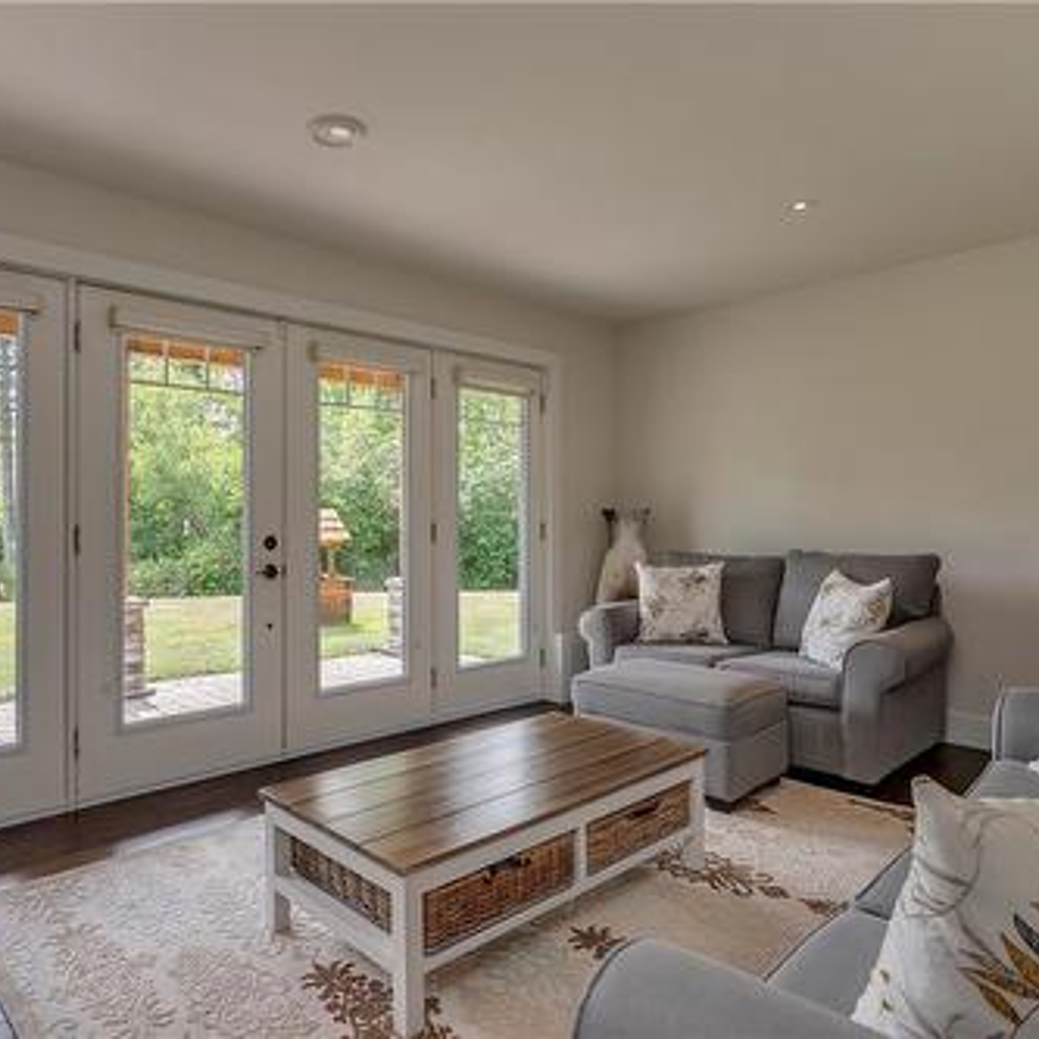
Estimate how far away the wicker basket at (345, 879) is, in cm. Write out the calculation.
Opposite edges: (288, 850), (392, 915)
Real size ≈ 31.9 cm
Size in pixels = √((392 − 288)² + (915 − 850)²) = 123 px
Focal length ≈ 760 px
Distance from the camera = focal length × real size / size in pixels = 760 × 31.9 / 123 = 197.1 cm
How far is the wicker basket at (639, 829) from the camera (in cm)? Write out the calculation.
Opposite edges: (586, 850), (691, 805)
Real size ≈ 34.9 cm
Size in pixels = √((691 − 586)² + (850 − 805)²) = 114 px
Distance from the camera = focal length × real size / size in pixels = 760 × 34.9 / 114 = 232.7 cm
